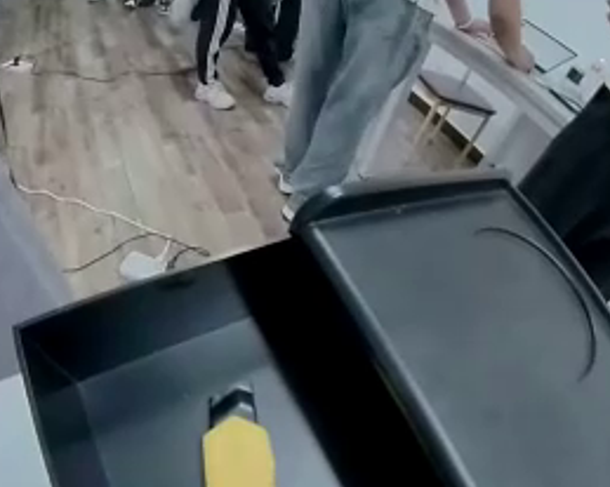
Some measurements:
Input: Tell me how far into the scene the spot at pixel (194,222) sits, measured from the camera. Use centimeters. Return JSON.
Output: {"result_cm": 131.3}
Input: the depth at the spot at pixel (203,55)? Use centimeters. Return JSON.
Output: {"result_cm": 191.0}
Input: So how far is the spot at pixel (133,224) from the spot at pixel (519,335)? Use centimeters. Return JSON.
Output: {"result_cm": 132.2}
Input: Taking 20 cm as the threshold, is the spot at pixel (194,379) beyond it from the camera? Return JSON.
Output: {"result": false}
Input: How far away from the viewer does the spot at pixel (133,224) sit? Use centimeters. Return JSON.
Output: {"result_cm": 124.3}
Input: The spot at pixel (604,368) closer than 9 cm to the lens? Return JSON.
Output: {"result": false}
